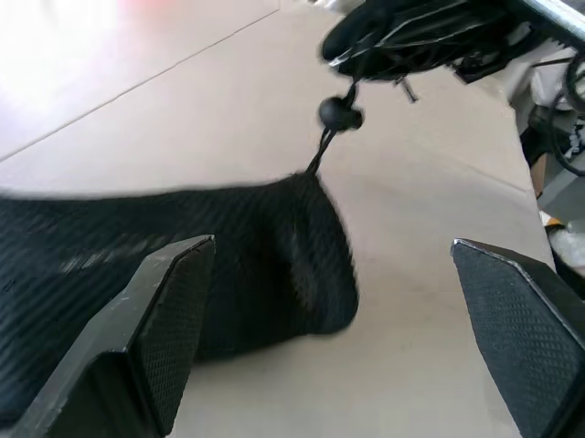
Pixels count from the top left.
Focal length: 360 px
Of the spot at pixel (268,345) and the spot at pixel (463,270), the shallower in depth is the spot at pixel (463,270).
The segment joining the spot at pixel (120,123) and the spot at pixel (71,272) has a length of 16.7 cm.
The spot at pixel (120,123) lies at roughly 27.1 cm from the camera.
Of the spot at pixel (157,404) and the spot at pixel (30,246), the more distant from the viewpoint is the spot at pixel (30,246).
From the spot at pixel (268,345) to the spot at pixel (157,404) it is 10.7 cm.
